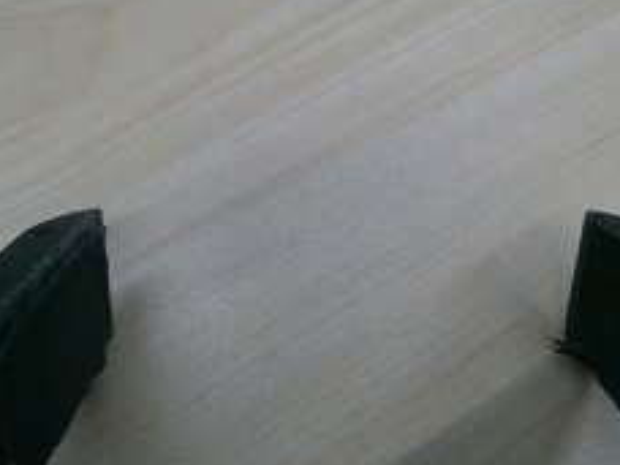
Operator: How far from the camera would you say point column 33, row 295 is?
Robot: 7.1 cm or so.
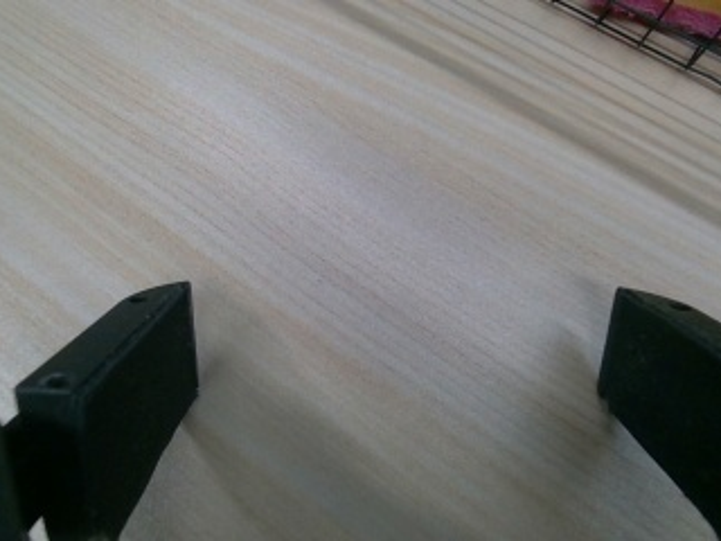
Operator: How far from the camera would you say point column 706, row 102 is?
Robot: 12.8 cm or so.
